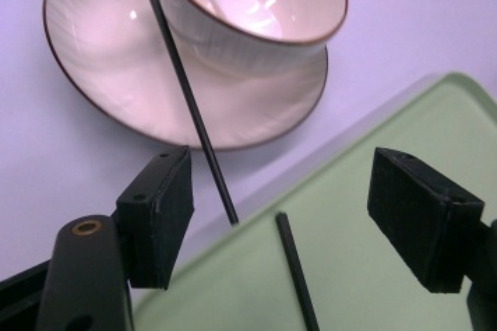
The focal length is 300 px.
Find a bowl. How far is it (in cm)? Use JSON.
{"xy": [254, 34], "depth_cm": 14.7}
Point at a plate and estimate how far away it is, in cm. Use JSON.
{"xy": [104, 37], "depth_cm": 19.4}
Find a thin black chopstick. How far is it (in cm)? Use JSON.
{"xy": [173, 55], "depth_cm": 17.2}
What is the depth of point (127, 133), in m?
0.186
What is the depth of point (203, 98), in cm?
20.1
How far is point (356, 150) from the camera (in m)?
0.230
